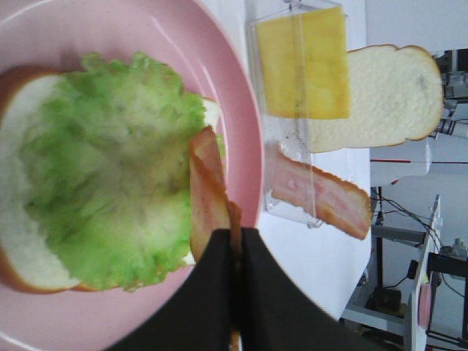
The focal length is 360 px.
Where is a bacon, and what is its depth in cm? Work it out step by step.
Pixel: (341, 204)
Opposite edges: (275, 171), (370, 218)
Apparent size = √((370 - 275)² + (218 - 171)²) = 106 px
Physical size ≈ 9.2 cm
Depth = focal length · physical size / apparent size = 360 · 9.2 / 106 = 31.2 cm
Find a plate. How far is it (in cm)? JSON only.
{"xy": [49, 33], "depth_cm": 15.9}
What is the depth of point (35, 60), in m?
0.155
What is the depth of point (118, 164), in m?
0.165
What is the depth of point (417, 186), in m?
3.246
